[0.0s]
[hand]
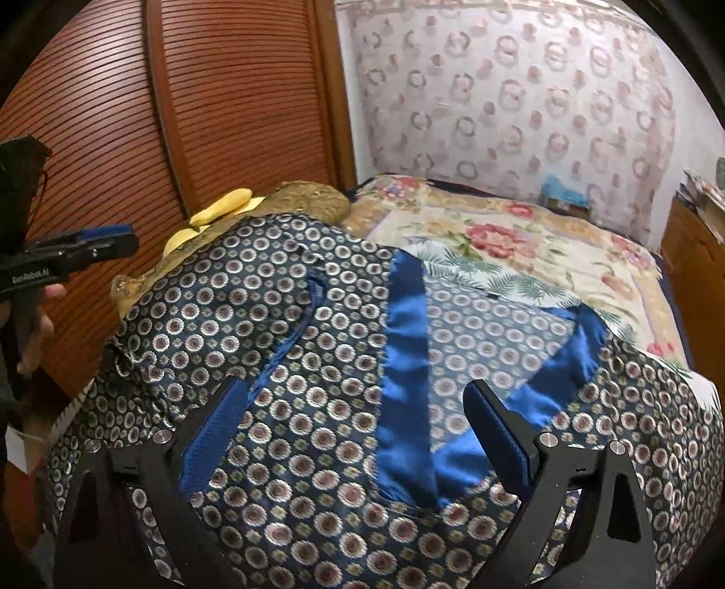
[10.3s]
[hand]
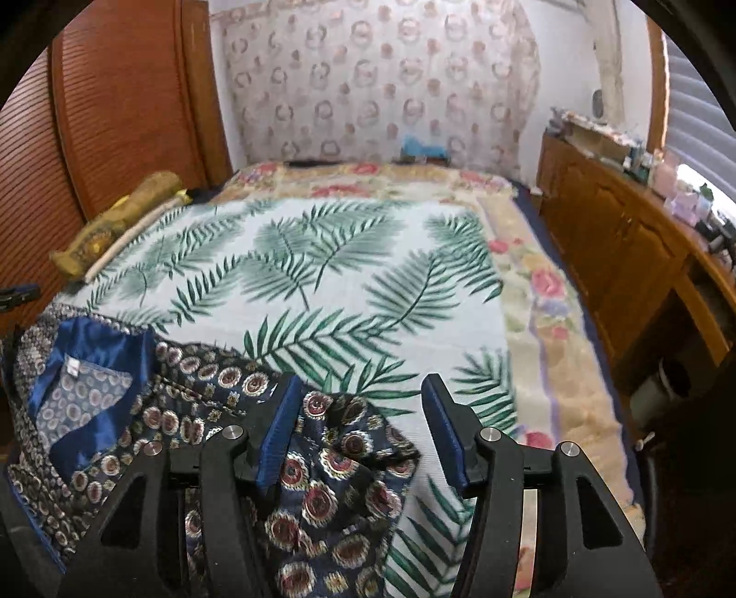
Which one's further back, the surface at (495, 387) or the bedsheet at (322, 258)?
the bedsheet at (322, 258)
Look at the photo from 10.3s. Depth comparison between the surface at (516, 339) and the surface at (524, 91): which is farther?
the surface at (524, 91)
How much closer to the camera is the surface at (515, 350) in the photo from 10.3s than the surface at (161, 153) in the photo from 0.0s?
8.3 centimeters
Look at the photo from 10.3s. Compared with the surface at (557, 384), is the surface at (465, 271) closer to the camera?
yes
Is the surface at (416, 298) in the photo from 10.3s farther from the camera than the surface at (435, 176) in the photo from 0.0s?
no
